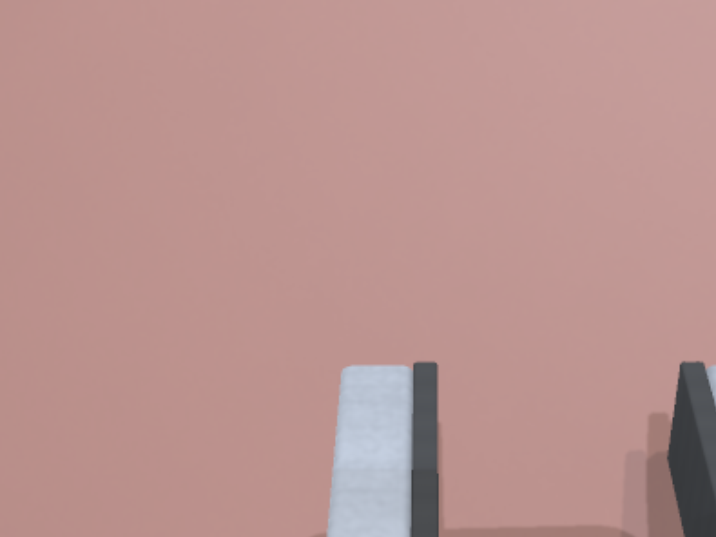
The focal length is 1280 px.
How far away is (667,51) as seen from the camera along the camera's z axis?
0.388 feet

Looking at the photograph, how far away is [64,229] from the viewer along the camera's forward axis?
0.13m

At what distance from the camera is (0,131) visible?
0.13 m

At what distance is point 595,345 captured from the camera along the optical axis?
0.394ft

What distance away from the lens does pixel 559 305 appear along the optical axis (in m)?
0.12

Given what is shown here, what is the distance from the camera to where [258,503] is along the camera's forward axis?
0.421ft

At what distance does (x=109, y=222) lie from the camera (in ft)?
0.43

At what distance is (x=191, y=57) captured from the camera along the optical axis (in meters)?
0.13
